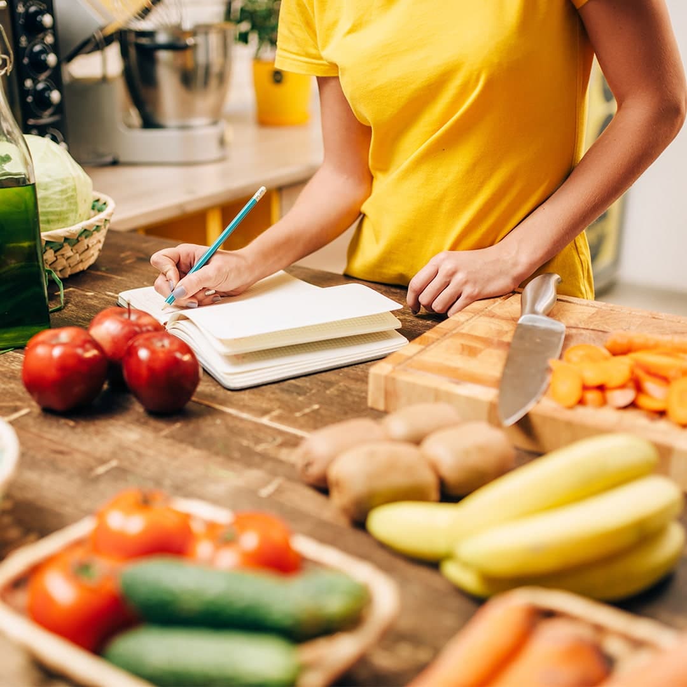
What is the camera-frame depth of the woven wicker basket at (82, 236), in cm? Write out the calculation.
Edge pixels: (44, 264), (114, 208)
Physical size across the view ≈ 15.1 cm
Apparent size = sqrt((114 - 44)^2 + (264 - 208)^2) = 90 px
Focal length ≈ 810 px
Depth = focal length * physical size / apparent size = 810 * 15.1 / 90 = 135.9 cm
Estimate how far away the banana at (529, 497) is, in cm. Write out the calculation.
Edge pixels: (381, 543), (656, 453)
Physical size across the view ≈ 22.7 cm
Apparent size = sqrt((656 - 381)^2 + (543 - 453)^2) = 289 px
Depth = focal length * physical size / apparent size = 810 * 22.7 / 289 = 63.6 cm
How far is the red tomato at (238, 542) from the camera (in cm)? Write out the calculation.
Edge pixels: (190, 547), (302, 558)
Physical size across the view ≈ 8.0 cm
Apparent size = sqrt((302 - 190)^2 + (558 - 547)^2) = 113 px
Depth = focal length * physical size / apparent size = 810 * 8.0 / 113 = 57.3 cm
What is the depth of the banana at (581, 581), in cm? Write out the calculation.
Edge pixels: (444, 575), (686, 537)
Physical size across the view ≈ 18.4 cm
Apparent size = sqrt((686 - 444)^2 + (575 - 537)^2) = 245 px
Depth = focal length * physical size / apparent size = 810 * 18.4 / 245 = 60.8 cm
